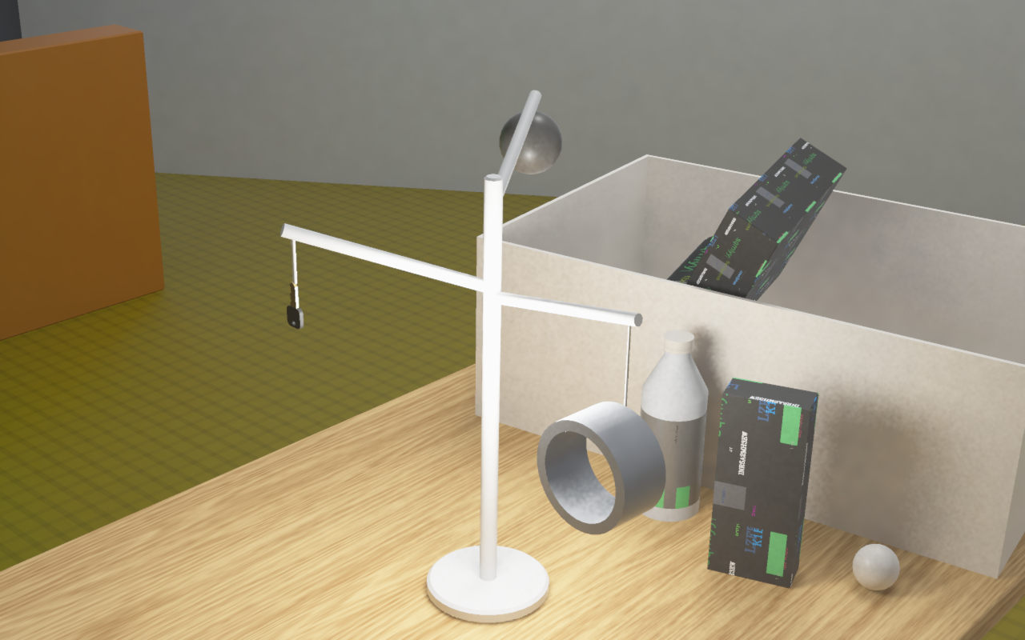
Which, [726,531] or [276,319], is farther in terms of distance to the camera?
[276,319]

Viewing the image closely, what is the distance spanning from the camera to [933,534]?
1347mm

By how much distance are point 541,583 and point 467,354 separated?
2.000m

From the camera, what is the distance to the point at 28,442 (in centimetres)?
283.4

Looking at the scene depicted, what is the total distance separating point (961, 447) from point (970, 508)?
0.062m

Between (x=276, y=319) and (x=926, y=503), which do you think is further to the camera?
(x=276, y=319)

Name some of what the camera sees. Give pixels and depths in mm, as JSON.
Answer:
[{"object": "key", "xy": [294, 309], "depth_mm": 1136}, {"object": "box", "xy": [761, 481], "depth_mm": 1274}]

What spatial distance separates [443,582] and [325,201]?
10.261ft

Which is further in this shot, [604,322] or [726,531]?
[604,322]

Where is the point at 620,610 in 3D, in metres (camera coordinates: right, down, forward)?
(0.098, 0.264, 1.267)

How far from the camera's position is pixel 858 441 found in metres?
1.359

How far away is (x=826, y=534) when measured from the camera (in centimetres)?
139.4

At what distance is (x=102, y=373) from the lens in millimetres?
3139

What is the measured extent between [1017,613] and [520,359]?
1235 mm

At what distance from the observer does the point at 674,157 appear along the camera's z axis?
14.063ft

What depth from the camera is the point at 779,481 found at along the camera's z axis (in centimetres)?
126.7

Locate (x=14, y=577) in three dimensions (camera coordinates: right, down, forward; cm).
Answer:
(-46.4, 24.0, 129.7)

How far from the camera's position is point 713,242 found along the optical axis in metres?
1.390
